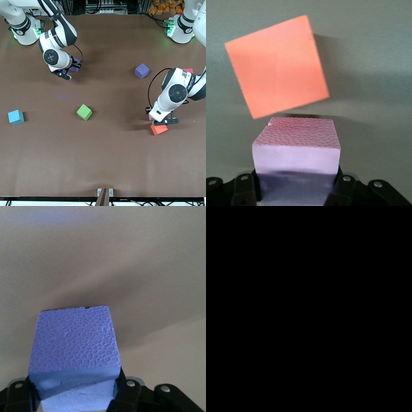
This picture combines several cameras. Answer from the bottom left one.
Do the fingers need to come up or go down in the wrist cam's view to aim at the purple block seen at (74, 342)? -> Up.
